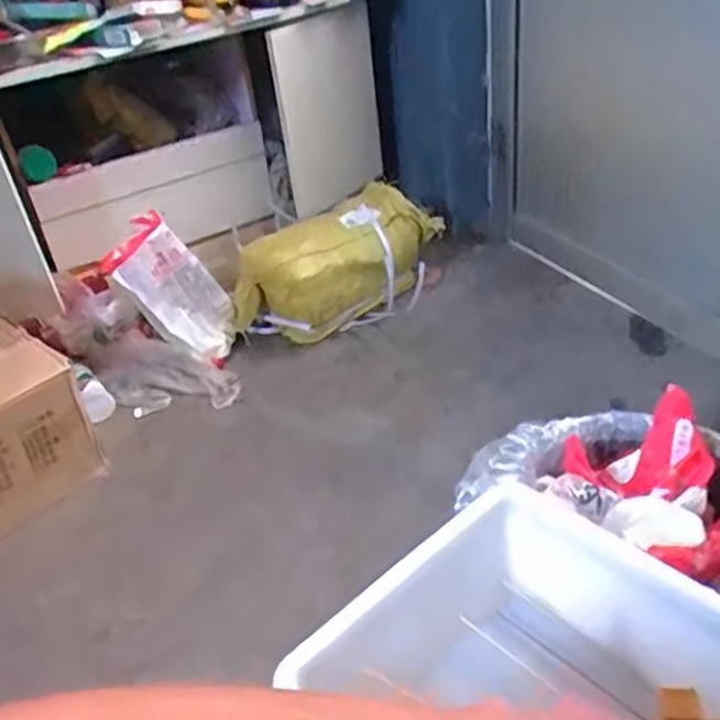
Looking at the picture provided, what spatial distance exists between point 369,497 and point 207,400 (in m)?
0.344

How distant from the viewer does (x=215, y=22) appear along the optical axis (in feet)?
4.654

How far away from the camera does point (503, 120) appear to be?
5.170ft

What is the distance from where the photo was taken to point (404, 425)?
134.3cm

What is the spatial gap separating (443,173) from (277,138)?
0.389 metres

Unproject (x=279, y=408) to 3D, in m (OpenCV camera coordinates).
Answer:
(-0.147, 0.089, 1.363)

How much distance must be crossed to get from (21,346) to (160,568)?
0.420 m

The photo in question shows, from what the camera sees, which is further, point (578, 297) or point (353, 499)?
point (578, 297)

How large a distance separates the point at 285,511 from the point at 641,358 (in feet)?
2.416

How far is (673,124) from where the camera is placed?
136.2 cm

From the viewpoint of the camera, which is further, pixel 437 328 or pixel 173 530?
pixel 437 328

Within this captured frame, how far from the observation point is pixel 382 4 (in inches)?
59.92

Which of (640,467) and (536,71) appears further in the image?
(536,71)

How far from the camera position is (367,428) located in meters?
1.339

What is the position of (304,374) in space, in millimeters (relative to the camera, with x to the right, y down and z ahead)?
(-105, 28, 1419)

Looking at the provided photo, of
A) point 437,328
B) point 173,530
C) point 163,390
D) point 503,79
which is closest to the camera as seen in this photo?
point 173,530

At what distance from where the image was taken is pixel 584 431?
2.787 feet

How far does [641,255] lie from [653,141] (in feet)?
0.722

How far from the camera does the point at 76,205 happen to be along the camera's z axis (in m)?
1.439

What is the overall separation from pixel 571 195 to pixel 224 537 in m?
0.978

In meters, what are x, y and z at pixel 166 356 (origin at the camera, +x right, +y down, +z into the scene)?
(-0.360, -0.007, 1.403)

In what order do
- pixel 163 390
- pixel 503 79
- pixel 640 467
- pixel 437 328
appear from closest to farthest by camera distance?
pixel 640 467, pixel 163 390, pixel 503 79, pixel 437 328

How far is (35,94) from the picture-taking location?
124.4cm
